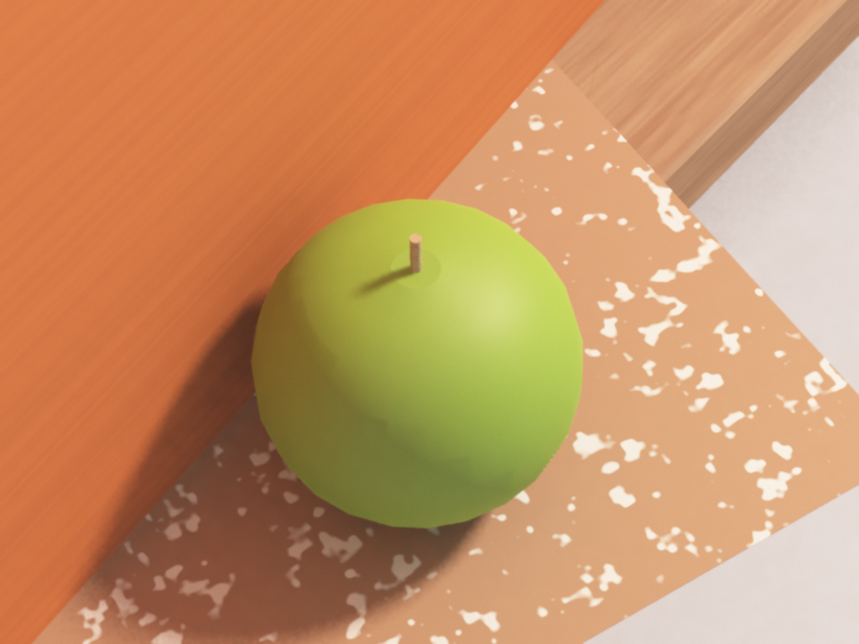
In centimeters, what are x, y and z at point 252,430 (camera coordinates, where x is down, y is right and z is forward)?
(2.7, -4.3, 45.8)

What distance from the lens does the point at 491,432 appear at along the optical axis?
1.301ft

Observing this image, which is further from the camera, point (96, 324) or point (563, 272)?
point (563, 272)

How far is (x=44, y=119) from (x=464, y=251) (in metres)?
0.106

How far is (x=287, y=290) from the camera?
41.0cm

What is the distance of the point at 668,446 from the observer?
0.455 metres

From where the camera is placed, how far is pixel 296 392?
0.401 meters

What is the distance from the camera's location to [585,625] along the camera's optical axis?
0.426m

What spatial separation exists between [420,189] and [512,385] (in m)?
0.112

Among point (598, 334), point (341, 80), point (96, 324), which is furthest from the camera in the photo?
point (598, 334)

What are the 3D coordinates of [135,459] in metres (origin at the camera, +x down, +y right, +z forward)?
(0.031, -0.067, 0.426)

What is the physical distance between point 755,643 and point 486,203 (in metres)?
0.935

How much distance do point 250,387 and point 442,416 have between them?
0.083 m

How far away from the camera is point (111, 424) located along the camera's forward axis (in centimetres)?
40.8

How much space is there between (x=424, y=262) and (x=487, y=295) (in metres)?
0.016

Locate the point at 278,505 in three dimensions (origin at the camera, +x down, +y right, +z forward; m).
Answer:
(0.044, -0.036, 0.445)

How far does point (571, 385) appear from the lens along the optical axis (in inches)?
16.25

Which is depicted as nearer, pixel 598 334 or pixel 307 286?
pixel 307 286

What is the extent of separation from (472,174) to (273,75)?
0.392 ft

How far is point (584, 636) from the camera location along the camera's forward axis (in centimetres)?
42.4

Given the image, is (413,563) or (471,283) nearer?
(471,283)

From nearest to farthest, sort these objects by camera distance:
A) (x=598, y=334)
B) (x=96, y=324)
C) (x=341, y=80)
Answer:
1. (x=96, y=324)
2. (x=341, y=80)
3. (x=598, y=334)

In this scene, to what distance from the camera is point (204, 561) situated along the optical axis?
0.436 metres
